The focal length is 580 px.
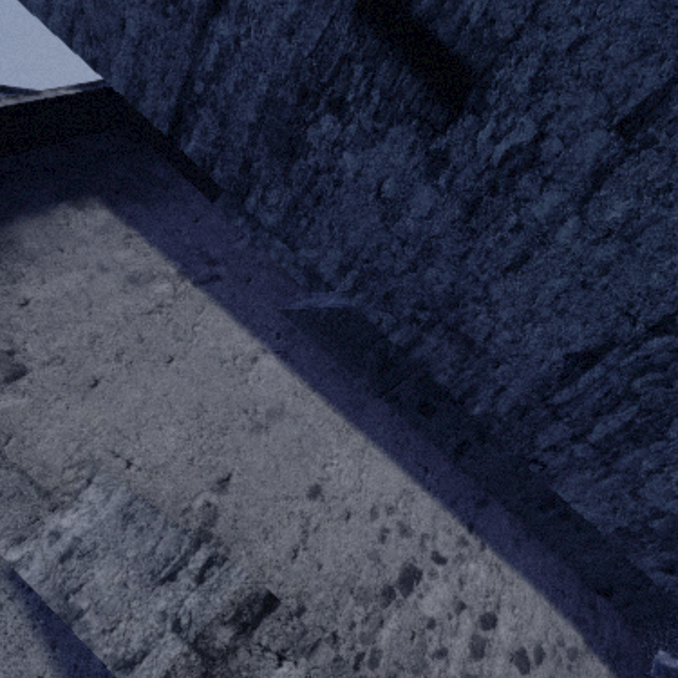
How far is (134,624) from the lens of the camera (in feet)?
9.04

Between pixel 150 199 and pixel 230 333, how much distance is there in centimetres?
145

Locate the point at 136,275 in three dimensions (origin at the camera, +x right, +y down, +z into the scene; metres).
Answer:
(-1.55, -0.46, 4.82)

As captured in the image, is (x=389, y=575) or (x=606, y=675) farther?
(x=606, y=675)

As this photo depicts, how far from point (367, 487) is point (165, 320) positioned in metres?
2.07

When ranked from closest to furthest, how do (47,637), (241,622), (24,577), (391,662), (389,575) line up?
(241,622) → (24,577) → (47,637) → (391,662) → (389,575)

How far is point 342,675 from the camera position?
2706mm

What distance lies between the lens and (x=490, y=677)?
4.14 meters

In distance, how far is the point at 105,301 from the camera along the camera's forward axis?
453cm

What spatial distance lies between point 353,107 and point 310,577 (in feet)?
10.4

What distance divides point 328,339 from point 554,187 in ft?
8.11

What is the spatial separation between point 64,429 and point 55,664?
1.41 metres

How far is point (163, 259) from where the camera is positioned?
200 inches

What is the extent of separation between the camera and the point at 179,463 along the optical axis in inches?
158

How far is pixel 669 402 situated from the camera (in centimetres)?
376

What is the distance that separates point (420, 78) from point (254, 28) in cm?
117

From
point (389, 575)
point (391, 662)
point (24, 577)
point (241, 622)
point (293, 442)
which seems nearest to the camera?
point (241, 622)

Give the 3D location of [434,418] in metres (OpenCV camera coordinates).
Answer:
(0.91, 0.76, 5.27)

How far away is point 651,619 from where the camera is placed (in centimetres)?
520

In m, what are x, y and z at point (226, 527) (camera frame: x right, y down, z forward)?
(-0.74, 1.28, 3.89)

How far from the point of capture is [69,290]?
4439 mm

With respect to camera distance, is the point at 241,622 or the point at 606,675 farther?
the point at 606,675

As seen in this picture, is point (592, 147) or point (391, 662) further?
point (391, 662)
